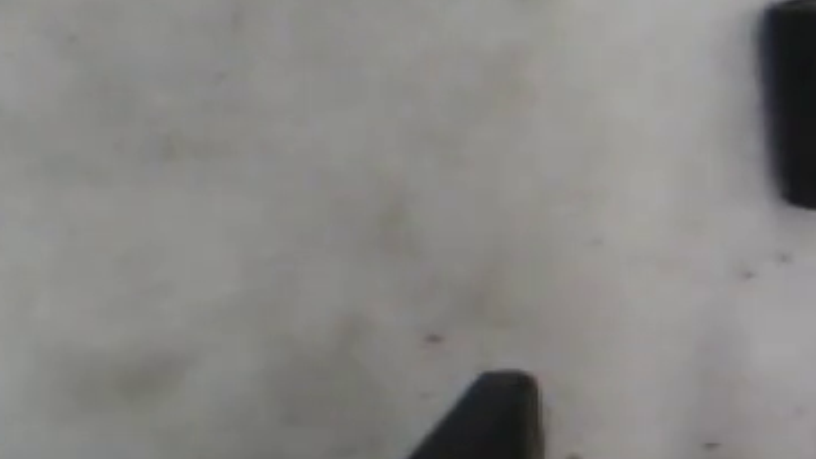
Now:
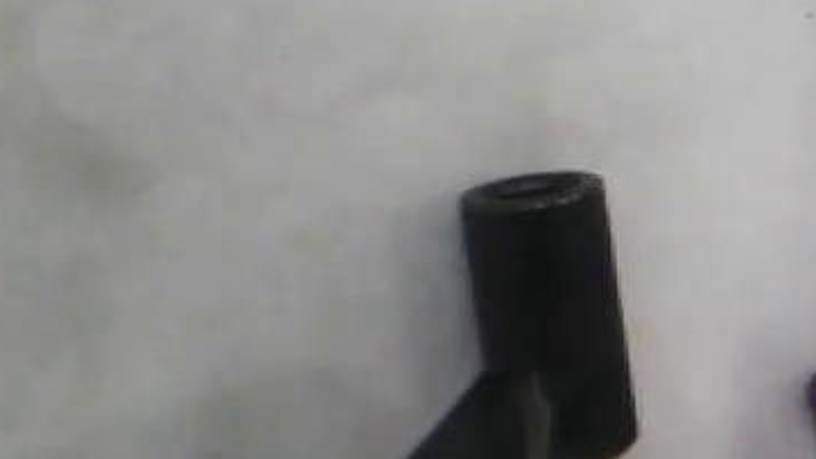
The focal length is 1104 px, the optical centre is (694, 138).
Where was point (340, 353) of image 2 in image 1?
[676, 123]
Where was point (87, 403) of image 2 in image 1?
[515, 147]
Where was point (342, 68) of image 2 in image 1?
out of view
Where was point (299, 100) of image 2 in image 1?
out of view
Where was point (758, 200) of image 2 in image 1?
out of view
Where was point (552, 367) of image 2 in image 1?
out of view
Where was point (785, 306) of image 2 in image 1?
out of view
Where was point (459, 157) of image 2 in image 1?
out of view
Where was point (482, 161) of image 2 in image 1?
out of view
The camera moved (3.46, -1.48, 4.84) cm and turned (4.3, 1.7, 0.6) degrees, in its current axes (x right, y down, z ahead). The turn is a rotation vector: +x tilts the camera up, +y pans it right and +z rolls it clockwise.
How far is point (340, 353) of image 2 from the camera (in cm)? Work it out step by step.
Match in image 1: (676, 123)
Lens distortion: small
Corrected for the turn = (676, 123) rotated by (-4.3, -1.7, -0.6) degrees = (643, 206)
Shift in x = 643 - 340 = 303 px
Pixels from centre = 643 - 694 = -51 px
Depth = (focal length * move right - pixels from centre * move ahead) / shift = (1104 * 3.46 - (-51) * 4.84) / 303 = (3819.84 - (-246.84)) / 303 = 4066.68 / 303 = 13.4 cm
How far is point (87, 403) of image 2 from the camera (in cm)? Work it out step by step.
Match in image 1: (515, 147)
Lens distortion: small
Corrected for the turn = (515, 147) rotated by (-4.3, -1.7, -0.6) degrees = (481, 232)
Shift in x = 481 - 87 = 394 px
Pixels from centre = 481 - 694 = -213 px
Depth = (focal length * move right - pixels from centre * move ahead) / shift = (1104 * 3.46 - (-213) * 4.84) / 394 = (3819.84 - (-1030.92)) / 394 = 4850.76 / 394 = 12.3 cm
